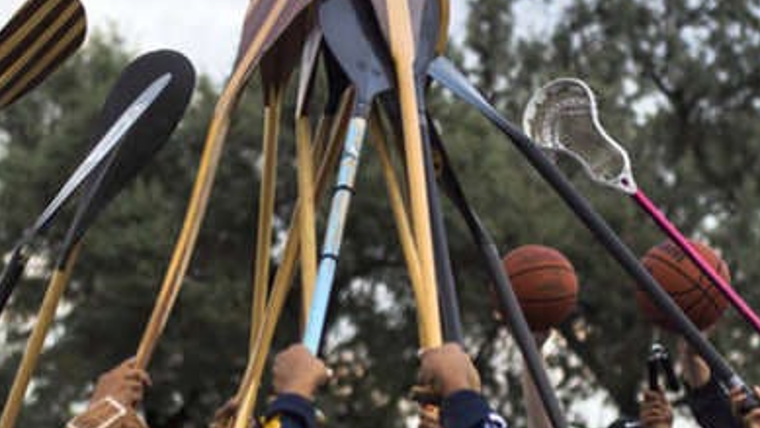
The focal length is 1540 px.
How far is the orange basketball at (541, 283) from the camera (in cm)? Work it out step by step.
Edges: (522, 244), (559, 328)
Real size ~ 34.9 cm
Apparent size = sqrt((559 - 522)**2 + (328 - 244)**2) = 92 px
Depth = focal length * real size / apparent size = 1540 * 34.9 / 92 = 584.2 cm
